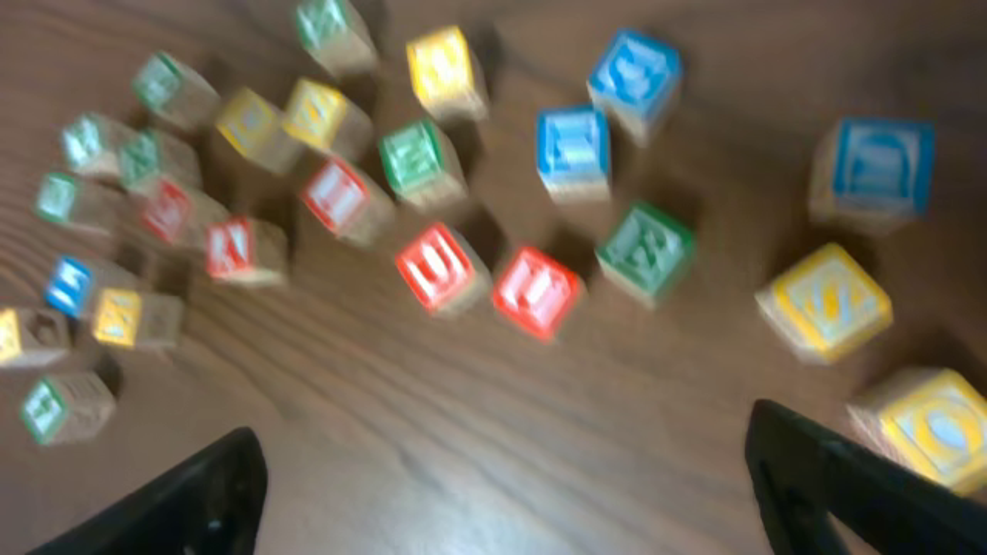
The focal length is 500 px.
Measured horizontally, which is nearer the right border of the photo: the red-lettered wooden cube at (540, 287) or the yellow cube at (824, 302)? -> The yellow cube.
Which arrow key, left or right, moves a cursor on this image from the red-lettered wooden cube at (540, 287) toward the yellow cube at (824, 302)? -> Right.
